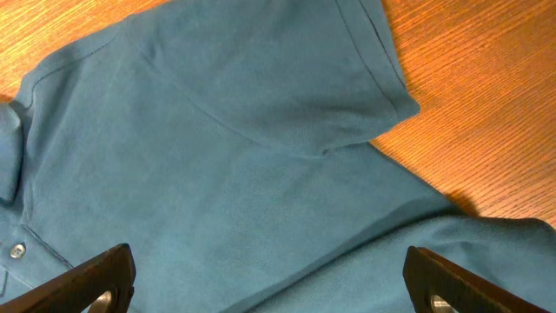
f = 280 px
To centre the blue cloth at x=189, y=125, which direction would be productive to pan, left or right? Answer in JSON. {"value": "left"}
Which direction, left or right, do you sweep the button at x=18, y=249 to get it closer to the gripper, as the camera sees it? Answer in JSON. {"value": "right"}
